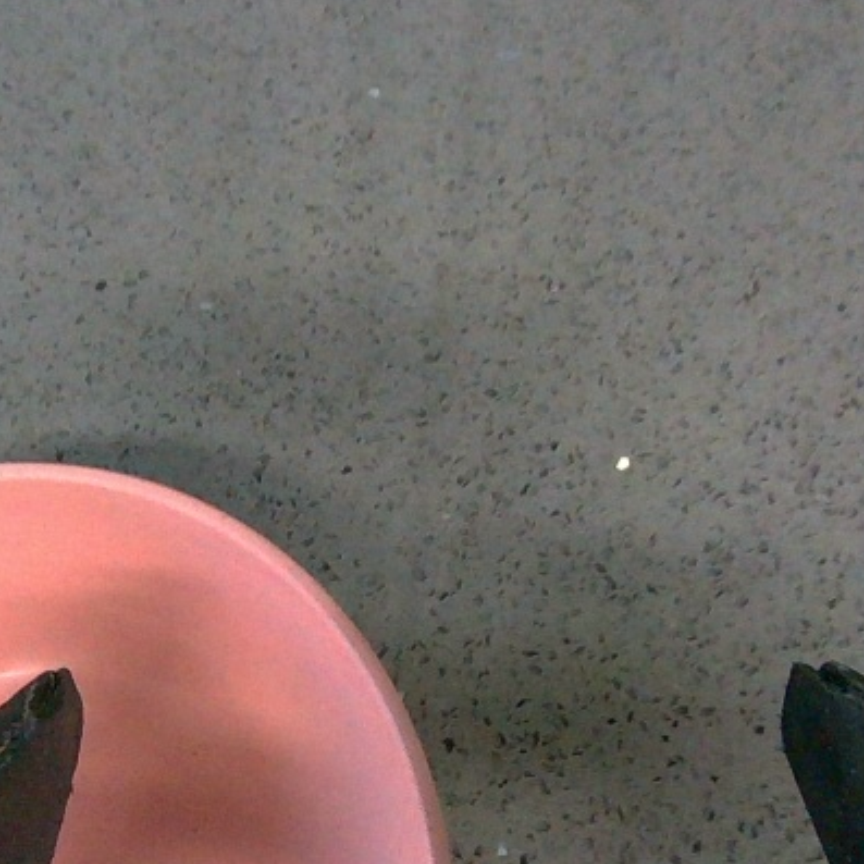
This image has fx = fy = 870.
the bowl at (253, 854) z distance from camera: 16 centimeters
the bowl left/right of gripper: left
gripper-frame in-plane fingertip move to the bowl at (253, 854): 2 centimeters left, 7 centimeters down
